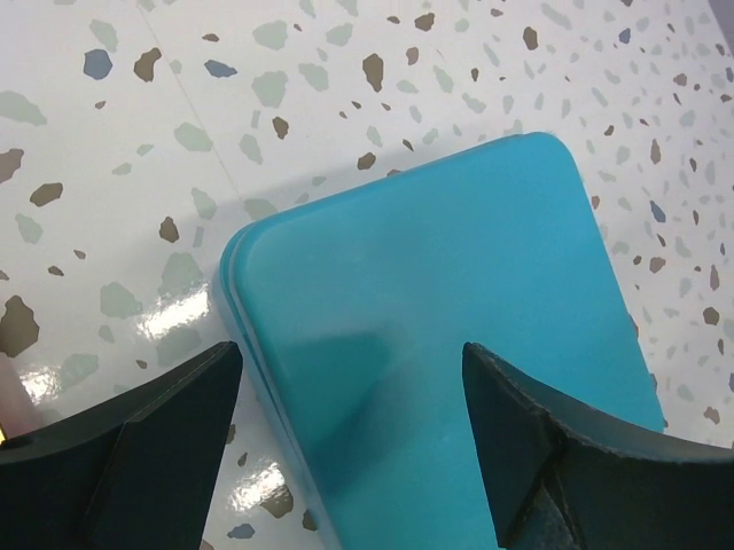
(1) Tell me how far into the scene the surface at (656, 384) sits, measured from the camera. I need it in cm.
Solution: 33.3
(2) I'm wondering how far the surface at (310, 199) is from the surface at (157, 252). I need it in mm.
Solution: 82
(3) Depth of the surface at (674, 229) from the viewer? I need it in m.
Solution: 0.366
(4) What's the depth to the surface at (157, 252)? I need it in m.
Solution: 0.212
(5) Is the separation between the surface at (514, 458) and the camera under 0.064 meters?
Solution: nope
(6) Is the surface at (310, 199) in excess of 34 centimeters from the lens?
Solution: nope
